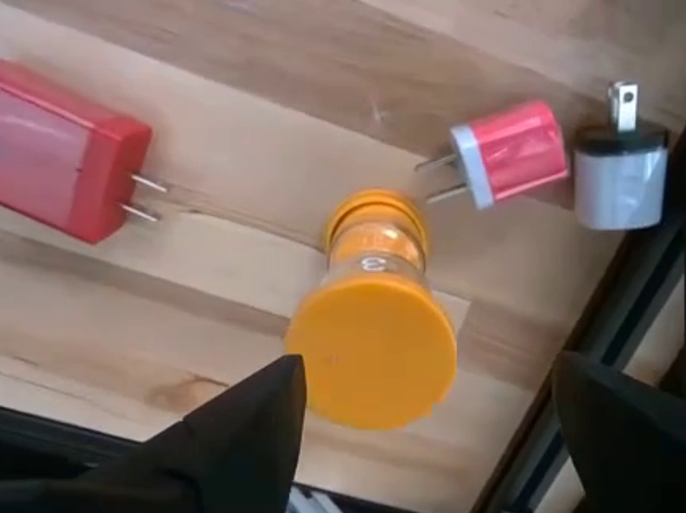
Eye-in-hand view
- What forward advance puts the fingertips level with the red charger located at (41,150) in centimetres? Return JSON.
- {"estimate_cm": 8.3}
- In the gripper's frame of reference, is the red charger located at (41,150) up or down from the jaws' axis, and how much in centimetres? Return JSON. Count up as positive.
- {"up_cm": 3.7}
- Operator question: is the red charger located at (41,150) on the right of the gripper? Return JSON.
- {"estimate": false}
